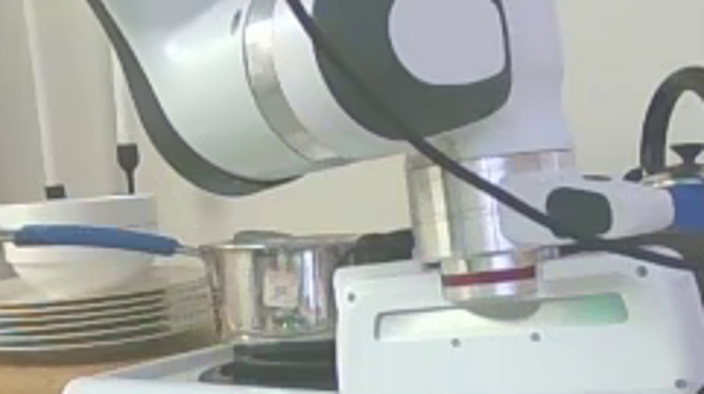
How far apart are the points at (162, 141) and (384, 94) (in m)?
0.139
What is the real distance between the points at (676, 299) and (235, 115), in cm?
21.7
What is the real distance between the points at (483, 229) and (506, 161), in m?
0.034
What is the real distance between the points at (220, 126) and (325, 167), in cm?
5.1
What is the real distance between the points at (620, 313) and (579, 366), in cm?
3.3
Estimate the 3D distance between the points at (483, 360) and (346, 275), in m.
0.101
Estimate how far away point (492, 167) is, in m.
0.548
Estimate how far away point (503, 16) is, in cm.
51.9
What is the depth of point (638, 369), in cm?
54.4
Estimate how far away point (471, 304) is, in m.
0.588
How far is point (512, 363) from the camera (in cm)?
57.7
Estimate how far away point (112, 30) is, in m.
0.547
